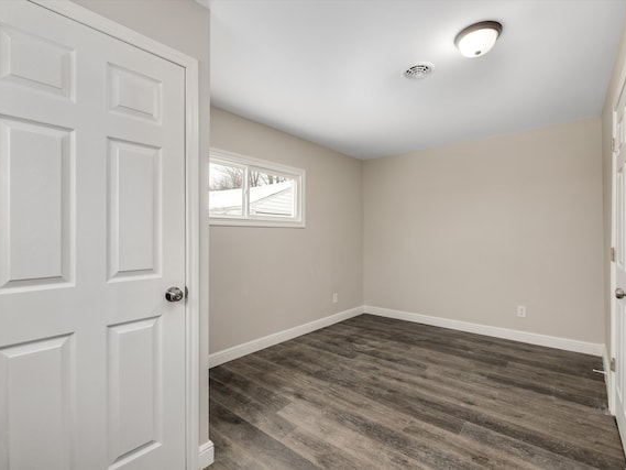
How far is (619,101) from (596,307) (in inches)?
91.9

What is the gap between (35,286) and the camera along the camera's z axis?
46.3 inches

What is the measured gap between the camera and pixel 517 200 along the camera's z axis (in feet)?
11.8

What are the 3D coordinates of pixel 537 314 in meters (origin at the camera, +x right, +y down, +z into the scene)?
(2.58, 0.91, 3.46)

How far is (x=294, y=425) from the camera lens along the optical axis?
203cm

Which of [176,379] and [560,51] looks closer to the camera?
[176,379]

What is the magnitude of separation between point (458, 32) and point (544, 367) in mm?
2997

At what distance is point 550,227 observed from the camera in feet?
11.1

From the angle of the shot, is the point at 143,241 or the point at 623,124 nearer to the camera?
the point at 143,241

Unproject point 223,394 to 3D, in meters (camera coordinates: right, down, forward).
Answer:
(-0.70, 1.26, 2.44)

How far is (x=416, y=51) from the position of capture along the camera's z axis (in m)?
2.05

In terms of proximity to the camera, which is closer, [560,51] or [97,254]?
[97,254]

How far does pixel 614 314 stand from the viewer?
6.69 feet

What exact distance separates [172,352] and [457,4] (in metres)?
2.35

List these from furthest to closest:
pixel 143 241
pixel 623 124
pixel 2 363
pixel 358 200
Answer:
pixel 358 200
pixel 623 124
pixel 143 241
pixel 2 363

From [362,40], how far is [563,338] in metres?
3.68

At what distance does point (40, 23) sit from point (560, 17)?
252 centimetres

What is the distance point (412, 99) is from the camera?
2.78 m

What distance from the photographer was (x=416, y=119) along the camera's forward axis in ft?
10.6

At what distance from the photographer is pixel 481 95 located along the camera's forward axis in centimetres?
267

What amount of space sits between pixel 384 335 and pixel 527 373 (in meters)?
1.53

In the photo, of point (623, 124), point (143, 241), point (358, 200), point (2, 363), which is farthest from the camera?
point (358, 200)

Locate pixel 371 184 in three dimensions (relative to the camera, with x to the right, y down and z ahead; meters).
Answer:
(0.94, -0.81, 4.90)
